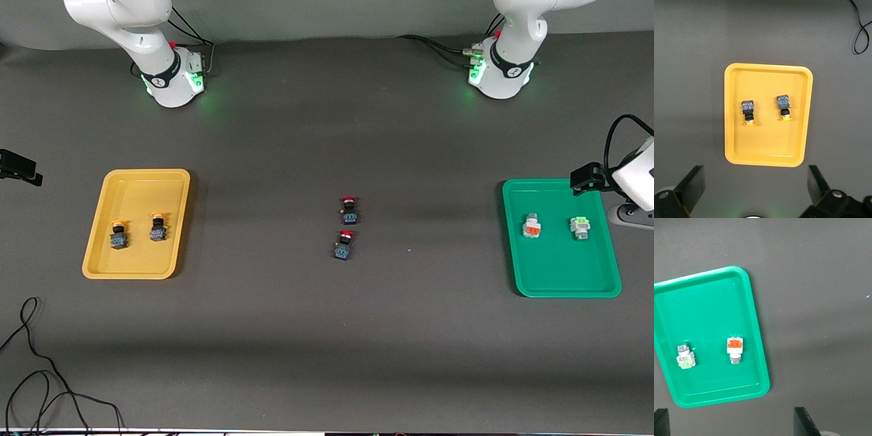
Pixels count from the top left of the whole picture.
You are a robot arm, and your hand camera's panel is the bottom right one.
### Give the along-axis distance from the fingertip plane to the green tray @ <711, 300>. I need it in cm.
36.6cm

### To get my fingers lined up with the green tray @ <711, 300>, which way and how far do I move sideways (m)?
0.072m to the left

